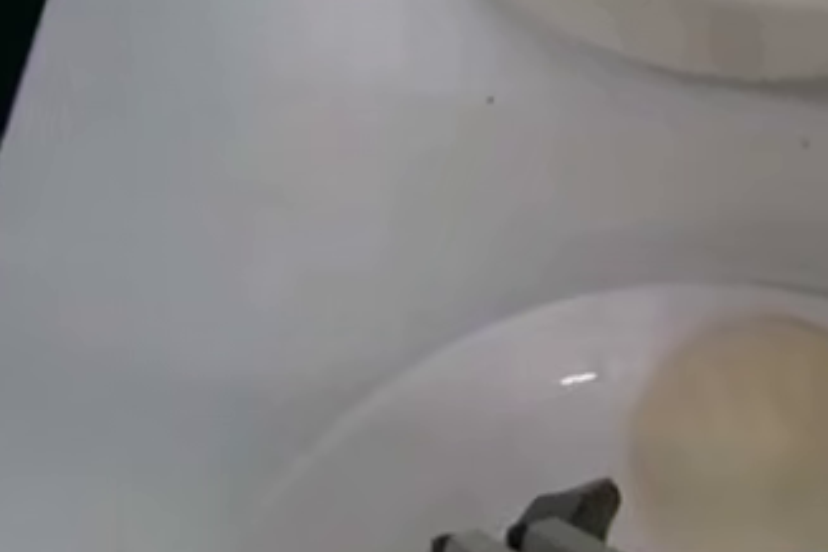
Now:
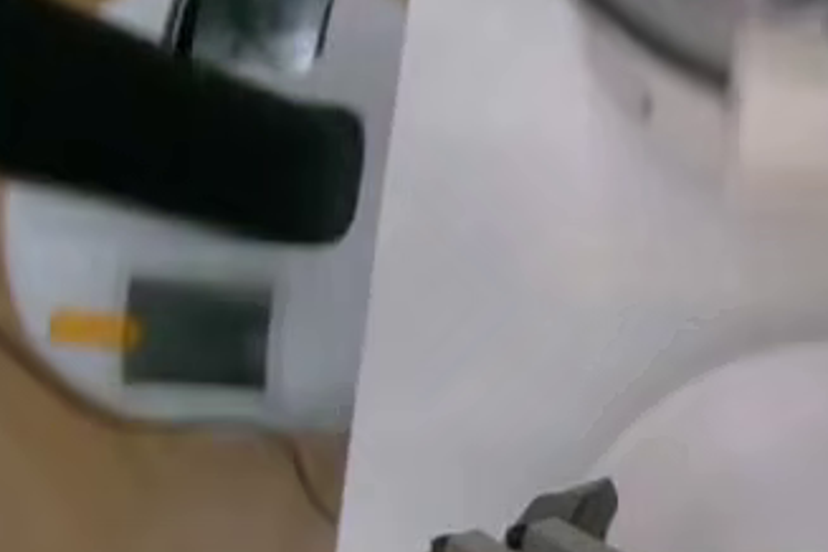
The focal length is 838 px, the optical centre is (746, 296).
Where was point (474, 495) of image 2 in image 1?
[131, 488]
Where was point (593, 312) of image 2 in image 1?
[362, 215]
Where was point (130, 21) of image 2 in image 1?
out of view
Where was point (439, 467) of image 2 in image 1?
[78, 440]
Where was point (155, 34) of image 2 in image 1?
out of view
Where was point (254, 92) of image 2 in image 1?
out of view
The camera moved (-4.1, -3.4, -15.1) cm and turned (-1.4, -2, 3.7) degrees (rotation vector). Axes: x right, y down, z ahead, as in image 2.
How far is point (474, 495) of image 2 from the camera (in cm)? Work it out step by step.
In image 1: (131, 488)
Lens distortion: too large to triangulate
Estimated depth ≈ 41.0 cm
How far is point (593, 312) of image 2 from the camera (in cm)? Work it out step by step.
In image 1: (362, 215)
Lens distortion: small
With the camera's turn undone = (362, 215) rotated by (1.4, 2, -3.7) degrees = (391, 219)
Shift in x = 391 - 593 = -202 px
Pixels from centre = 391 - 746 = -355 px
Depth = (focal length * move right - pixels from centre * move ahead) / shift = (838 * (-4.1) - (-355) * (-15.1)) / (-202) = (-3435.8 - 5360.5) / (-202) = -8796.3 / (-202) = 43.5 cm
